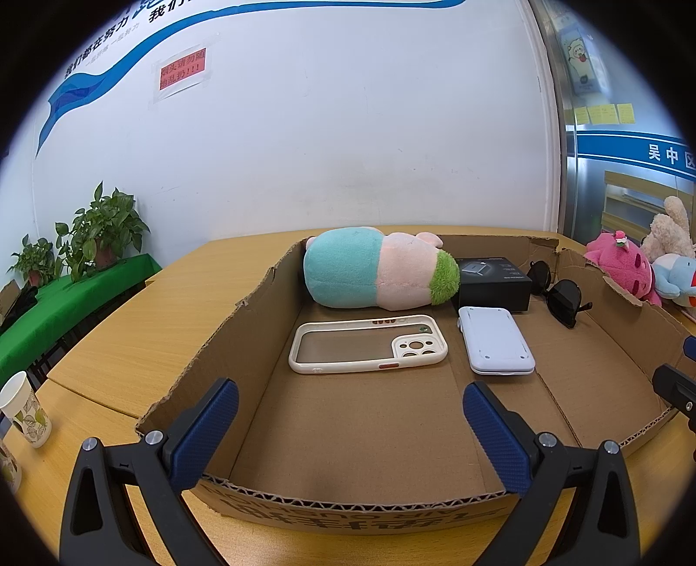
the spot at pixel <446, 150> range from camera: 74.2 centimeters
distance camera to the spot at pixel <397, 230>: 77.5 centimeters
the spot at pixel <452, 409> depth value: 18.6 centimeters
